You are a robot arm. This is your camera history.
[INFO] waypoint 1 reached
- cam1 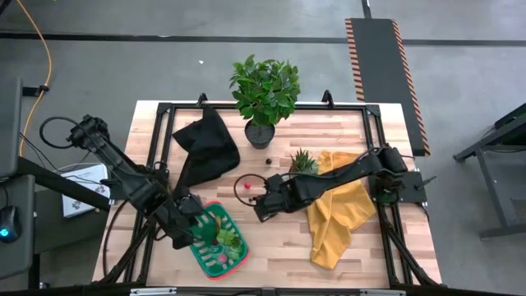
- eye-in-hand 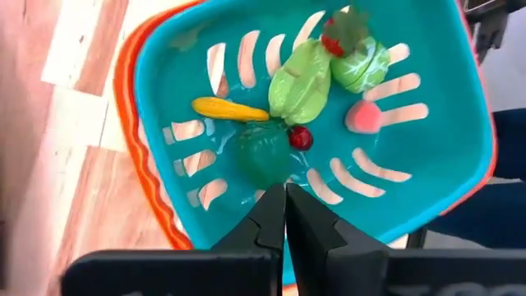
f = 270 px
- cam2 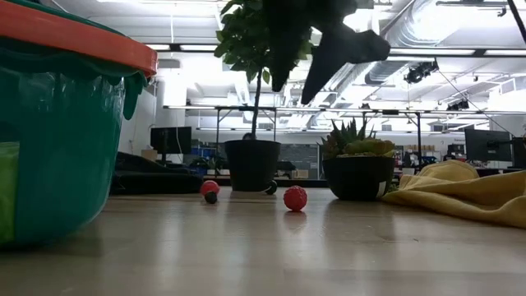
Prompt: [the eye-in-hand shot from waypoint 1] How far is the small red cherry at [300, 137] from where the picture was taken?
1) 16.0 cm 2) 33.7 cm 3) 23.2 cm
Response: 3

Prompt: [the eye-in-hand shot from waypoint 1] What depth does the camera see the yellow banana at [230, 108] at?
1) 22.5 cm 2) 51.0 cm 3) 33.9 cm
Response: 1

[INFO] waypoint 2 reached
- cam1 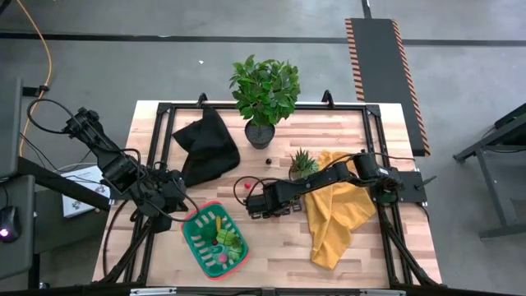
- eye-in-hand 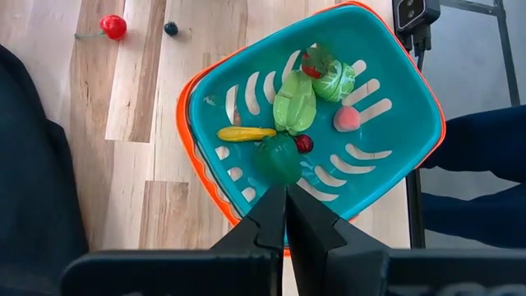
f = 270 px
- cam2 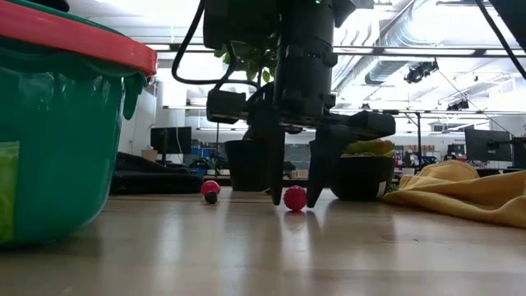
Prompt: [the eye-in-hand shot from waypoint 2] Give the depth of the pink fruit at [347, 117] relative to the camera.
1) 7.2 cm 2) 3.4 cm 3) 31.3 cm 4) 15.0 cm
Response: 3

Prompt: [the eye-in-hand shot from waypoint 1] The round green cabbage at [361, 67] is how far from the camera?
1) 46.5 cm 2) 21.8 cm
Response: 2

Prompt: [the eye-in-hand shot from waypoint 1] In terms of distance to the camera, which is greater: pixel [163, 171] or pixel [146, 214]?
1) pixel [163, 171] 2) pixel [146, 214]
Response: 2

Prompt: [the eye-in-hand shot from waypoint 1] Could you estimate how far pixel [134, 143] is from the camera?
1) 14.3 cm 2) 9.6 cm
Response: 1

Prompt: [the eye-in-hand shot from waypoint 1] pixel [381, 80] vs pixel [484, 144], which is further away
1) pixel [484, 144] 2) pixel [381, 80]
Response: 2

